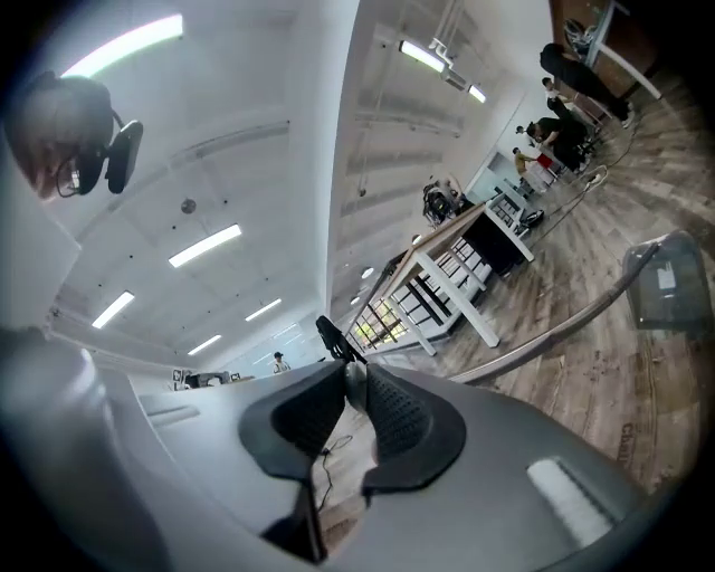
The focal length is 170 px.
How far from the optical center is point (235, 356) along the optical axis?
7537 mm

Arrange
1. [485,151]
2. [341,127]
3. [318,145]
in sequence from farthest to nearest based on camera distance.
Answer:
1. [485,151]
2. [318,145]
3. [341,127]

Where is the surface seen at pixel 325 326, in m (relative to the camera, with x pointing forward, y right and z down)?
(3.341, -0.684, 0.953)

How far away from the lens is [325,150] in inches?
90.39

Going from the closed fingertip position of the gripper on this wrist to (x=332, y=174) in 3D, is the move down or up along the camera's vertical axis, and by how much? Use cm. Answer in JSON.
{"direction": "up", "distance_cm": 181.0}

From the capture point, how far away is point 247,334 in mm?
7966

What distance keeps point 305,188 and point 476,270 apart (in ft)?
13.593

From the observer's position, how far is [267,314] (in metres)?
8.403

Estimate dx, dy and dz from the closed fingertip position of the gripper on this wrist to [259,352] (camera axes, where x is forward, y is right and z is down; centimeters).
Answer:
(784.6, -535.7, 385.7)

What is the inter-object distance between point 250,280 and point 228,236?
3626 mm

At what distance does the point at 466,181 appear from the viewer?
6.382 metres

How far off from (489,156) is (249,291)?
11.733 meters

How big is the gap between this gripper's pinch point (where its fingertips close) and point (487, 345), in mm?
1388

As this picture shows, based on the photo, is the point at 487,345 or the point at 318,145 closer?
the point at 487,345

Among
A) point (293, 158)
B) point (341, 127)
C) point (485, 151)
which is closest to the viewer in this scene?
point (341, 127)

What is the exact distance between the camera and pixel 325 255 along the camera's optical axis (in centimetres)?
472.2

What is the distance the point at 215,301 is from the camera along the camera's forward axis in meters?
5.671

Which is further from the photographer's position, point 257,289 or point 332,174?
point 257,289

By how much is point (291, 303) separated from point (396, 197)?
7.656m

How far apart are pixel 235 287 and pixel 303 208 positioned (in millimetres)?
4551

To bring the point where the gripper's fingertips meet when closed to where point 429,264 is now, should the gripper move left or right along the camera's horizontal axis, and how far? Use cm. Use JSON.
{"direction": "right", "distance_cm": 54.5}

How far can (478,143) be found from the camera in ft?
16.178

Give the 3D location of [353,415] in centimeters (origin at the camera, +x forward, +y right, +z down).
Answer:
(164.4, -6.5, 155.5)

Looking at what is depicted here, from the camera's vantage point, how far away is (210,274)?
4.640m

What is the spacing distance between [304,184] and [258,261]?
3.769 m

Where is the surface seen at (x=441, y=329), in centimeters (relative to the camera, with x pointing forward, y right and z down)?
(206.6, 109.4, 64.9)

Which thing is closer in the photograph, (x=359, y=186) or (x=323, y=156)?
(x=323, y=156)
